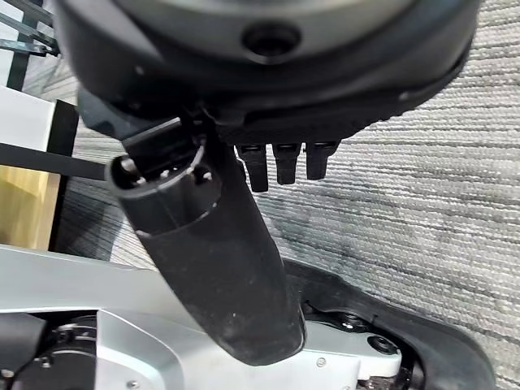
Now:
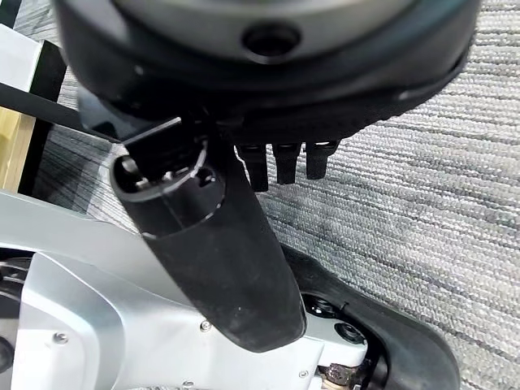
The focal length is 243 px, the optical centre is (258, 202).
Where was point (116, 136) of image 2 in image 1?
on the gripper
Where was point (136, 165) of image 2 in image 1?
on the gripper
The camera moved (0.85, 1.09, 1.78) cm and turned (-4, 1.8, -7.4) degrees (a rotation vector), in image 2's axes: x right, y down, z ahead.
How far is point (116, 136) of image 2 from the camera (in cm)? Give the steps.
Match in image 1: it moves with the camera, so can't triangulate
Depth ≈ 6.0 cm
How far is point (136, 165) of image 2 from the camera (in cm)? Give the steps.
Match in image 1: it moves with the camera, so can't triangulate
Depth ≈ 6.6 cm
